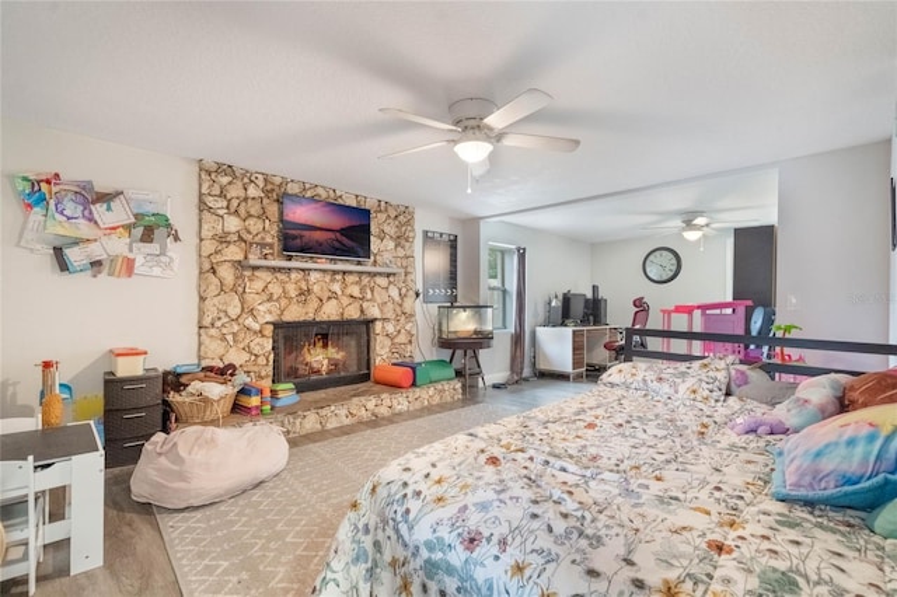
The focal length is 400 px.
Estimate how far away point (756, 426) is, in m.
1.786
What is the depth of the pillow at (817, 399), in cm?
174.9
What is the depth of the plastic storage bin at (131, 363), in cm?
282.4
